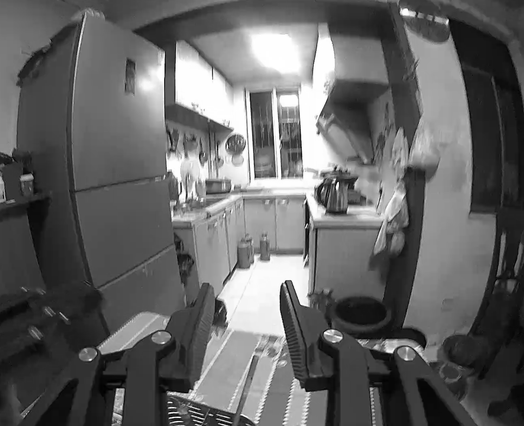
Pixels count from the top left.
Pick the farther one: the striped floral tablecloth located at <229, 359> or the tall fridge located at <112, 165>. The tall fridge
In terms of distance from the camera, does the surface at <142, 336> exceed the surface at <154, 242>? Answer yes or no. No
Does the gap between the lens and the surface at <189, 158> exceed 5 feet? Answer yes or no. Yes
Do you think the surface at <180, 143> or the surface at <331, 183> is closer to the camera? The surface at <331, 183>
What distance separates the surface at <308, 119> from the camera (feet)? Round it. 11 feet
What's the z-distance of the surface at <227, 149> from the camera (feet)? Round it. 11 feet
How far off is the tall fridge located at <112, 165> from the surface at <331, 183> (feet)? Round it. 4 feet
